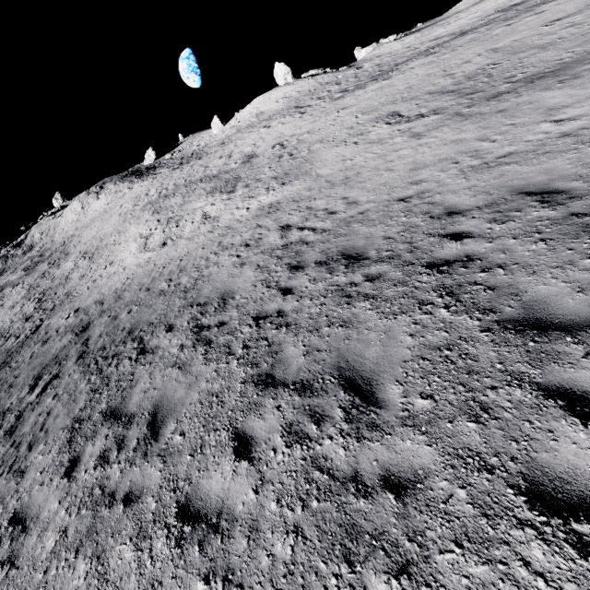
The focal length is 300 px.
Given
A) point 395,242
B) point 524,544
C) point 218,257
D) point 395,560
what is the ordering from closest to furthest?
point 524,544 → point 395,560 → point 395,242 → point 218,257

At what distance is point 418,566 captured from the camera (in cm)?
258

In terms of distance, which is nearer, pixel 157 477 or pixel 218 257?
pixel 157 477

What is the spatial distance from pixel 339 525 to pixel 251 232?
11.9 meters

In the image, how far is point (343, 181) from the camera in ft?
42.9

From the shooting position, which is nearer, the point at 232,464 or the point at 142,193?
the point at 232,464

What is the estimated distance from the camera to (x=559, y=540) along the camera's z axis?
2.34 m

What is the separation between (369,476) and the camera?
10.9 feet

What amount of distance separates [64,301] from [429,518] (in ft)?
76.2

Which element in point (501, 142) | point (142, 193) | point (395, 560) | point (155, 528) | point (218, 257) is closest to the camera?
point (395, 560)

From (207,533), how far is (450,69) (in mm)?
24147

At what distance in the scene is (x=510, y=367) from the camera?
142 inches

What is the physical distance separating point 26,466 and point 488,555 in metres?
8.83

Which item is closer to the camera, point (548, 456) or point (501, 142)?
point (548, 456)

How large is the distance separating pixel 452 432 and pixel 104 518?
204 inches

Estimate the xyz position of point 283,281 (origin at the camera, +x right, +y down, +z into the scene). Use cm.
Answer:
(-32, -38, 831)

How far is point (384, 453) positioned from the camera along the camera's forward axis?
136 inches

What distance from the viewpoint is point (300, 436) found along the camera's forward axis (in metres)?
4.13

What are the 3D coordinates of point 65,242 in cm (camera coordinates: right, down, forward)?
(-2888, -657, 3719)

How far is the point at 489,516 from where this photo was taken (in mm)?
2627

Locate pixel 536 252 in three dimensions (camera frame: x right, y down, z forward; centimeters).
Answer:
(403, -71, 492)

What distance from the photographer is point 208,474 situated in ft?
14.2

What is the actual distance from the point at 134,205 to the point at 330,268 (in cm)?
3695
